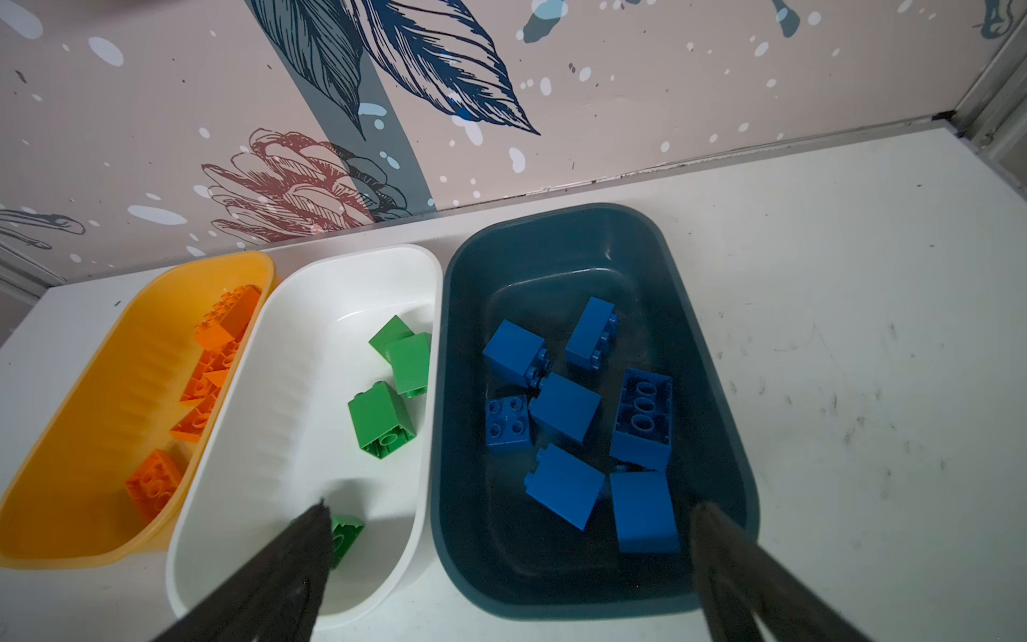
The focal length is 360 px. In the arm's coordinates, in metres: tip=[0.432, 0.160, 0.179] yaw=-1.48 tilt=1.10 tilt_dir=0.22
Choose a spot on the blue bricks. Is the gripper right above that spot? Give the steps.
Blue bricks: at (565, 407)
Going straight down, the gripper lands at: (569, 559)
Gap right in the picture ≈ 0.008 m
Gap up in the picture ≈ 0.078 m
Picture right, in the arm's axes = (cos(yaw), sin(yaw)) = (cos(-1.48), sin(-1.48)) = (0.091, -0.996)
Picture up, in the arm's axes = (-sin(yaw), cos(yaw)) = (0.996, 0.091)
Move = gap right · picture right + gap up · picture up = 0.008 · (0.091, -0.996) + 0.078 · (0.996, 0.091) = (0.078, -0.001) m
Goal = tip + move = (0.432, 0.160) + (0.078, -0.001) = (0.510, 0.159) m
Distance to move = √(0.078² + (-0.001)²) = 0.078 m
Lined up (within 0.02 m)? 0.078 ≥ 0.02, so no
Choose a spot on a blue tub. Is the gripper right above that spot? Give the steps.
Blue tub: at (554, 244)
Going straight down, the gripper lands at: (569, 559)
Gap right in the picture ≈ 0.012 m, after correcting for the viewing angle (in raw pixels, the point is left of the landing spot)
Gap up in the picture ≈ 0.212 m
Picture right, in the arm's axes = (cos(yaw), sin(yaw)) = (cos(-1.48), sin(-1.48)) = (0.091, -0.996)
Picture up, in the arm's axes = (-sin(yaw), cos(yaw)) = (0.996, 0.091)
Move = gap right · picture right + gap up · picture up = 0.012 · (0.091, -0.996) + 0.212 · (0.996, 0.091) = (0.212, 0.007) m
Goal = tip + move = (0.432, 0.160) + (0.212, 0.007) = (0.644, 0.167) m
Distance to move = √(0.212² + 0.007²) = 0.212 m
Lined up (within 0.02 m)? 0.212 ≥ 0.02, so no
